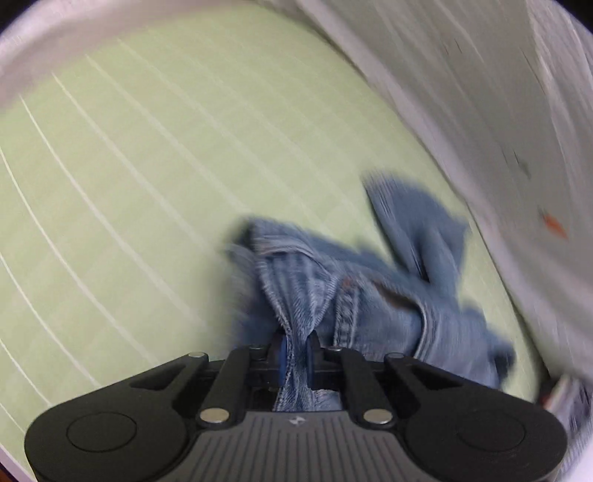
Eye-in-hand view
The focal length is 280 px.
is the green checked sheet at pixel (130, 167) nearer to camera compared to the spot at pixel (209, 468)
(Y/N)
N

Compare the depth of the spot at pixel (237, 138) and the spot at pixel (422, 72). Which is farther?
The spot at pixel (422, 72)

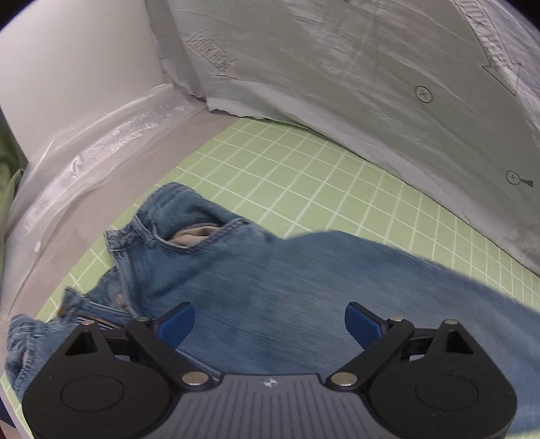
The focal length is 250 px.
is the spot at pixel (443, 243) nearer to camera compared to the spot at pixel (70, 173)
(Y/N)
Y

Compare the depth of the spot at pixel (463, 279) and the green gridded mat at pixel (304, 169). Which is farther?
The green gridded mat at pixel (304, 169)

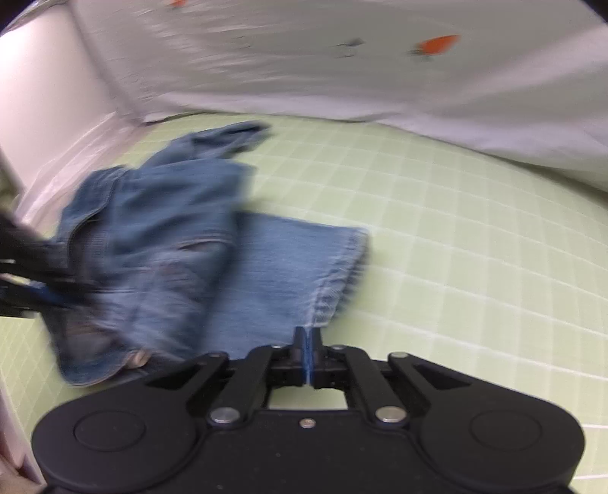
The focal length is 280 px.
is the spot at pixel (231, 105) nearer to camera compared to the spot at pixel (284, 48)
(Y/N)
N

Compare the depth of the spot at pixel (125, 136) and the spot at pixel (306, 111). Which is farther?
The spot at pixel (125, 136)

